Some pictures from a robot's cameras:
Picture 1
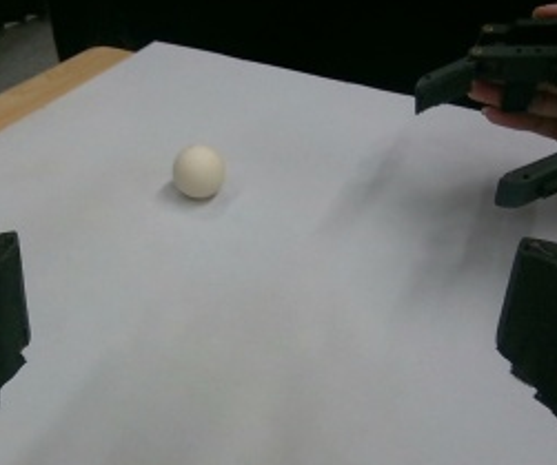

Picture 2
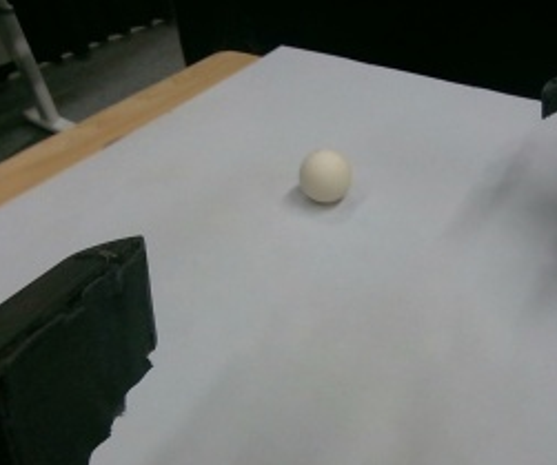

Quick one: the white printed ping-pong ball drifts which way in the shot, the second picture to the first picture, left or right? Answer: left
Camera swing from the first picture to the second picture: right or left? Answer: left
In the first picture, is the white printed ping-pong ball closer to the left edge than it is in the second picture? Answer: yes
